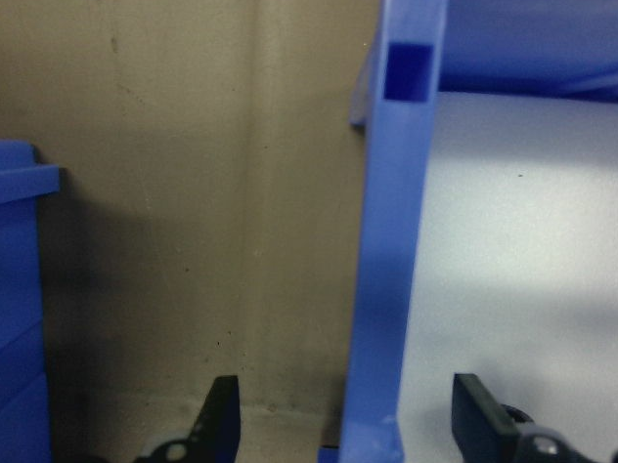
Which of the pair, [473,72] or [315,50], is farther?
[315,50]

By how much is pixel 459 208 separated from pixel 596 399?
0.12 meters

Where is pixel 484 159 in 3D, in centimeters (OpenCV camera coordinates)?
(7.4, -3.0, 19.0)

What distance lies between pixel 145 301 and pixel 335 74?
5.92 inches

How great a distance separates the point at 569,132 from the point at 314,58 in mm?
114

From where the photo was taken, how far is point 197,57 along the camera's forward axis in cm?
21.1

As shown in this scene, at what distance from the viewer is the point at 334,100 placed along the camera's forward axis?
211 millimetres

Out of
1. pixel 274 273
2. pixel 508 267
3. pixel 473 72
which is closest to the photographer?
pixel 473 72

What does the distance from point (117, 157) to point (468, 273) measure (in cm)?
17.6

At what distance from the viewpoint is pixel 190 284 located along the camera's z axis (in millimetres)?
235

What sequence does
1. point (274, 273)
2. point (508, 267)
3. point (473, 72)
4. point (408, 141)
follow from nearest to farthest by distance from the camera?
1. point (408, 141)
2. point (473, 72)
3. point (508, 267)
4. point (274, 273)

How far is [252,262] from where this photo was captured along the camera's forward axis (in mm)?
231

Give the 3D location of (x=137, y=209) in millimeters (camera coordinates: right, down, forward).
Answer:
(-86, -11, 228)

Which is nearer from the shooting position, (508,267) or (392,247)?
(392,247)

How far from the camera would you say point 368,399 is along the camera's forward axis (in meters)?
0.10

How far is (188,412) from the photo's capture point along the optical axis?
0.25m

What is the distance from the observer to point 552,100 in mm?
183

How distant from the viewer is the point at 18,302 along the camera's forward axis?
8.76 inches

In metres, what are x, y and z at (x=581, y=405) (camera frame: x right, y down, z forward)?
(0.128, 0.082, 0.211)

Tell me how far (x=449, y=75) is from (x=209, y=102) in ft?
0.36

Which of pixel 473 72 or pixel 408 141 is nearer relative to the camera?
pixel 408 141

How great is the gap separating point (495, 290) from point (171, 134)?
16.8cm

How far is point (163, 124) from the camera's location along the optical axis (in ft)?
0.72
